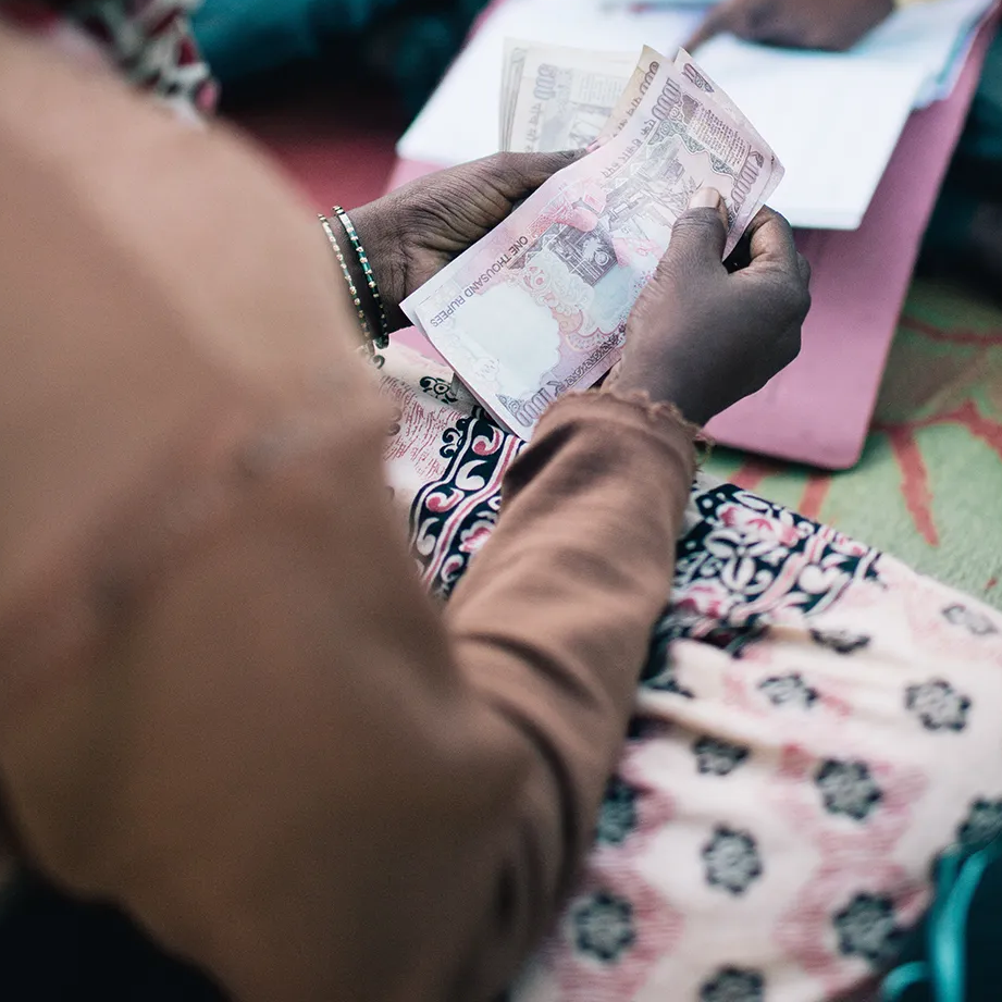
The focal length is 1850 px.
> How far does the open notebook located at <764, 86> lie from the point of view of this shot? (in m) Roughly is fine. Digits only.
1.29
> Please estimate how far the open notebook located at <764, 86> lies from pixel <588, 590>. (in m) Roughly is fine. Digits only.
0.54
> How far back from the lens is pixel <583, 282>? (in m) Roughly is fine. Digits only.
1.07
